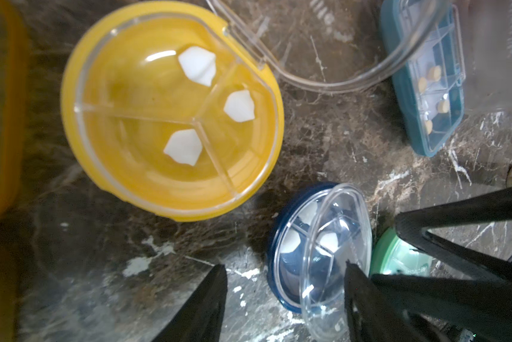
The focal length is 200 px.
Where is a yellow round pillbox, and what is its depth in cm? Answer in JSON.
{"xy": [171, 113], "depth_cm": 8.0}
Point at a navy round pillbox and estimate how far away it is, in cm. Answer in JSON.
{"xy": [288, 247], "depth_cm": 11.6}
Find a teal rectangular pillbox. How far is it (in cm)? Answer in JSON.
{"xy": [425, 86], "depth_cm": 15.6}
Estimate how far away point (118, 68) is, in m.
0.067
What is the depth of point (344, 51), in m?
0.127
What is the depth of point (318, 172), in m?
0.130
